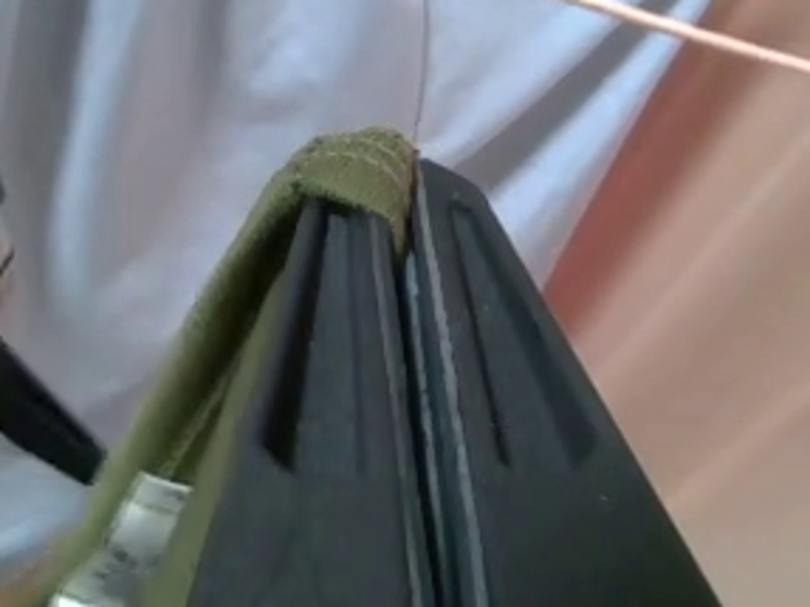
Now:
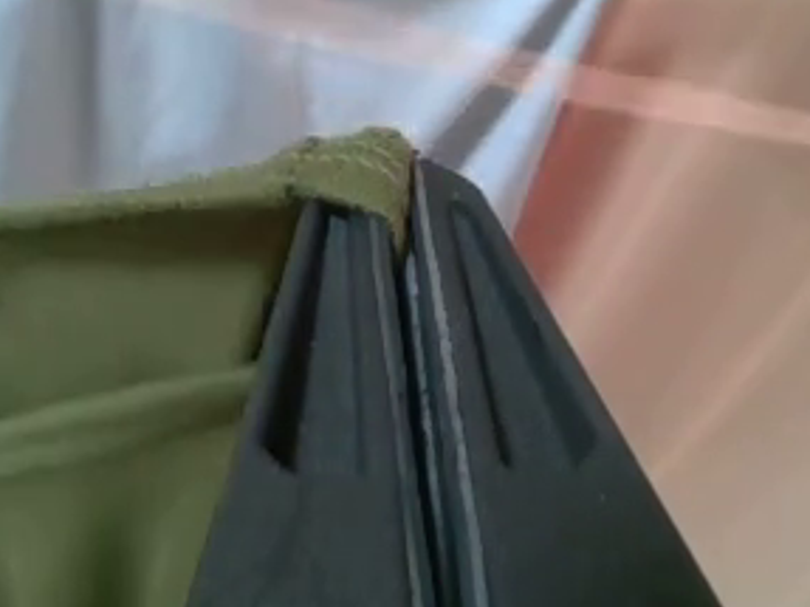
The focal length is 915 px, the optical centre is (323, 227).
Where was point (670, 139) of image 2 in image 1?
[789, 124]
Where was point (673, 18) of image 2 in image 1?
out of view
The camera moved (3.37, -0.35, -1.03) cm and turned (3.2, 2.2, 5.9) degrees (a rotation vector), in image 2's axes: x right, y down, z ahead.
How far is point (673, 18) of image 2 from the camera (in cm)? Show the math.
In image 1: out of view, so can't triangulate
Depth by eye ≈ 51.3 cm
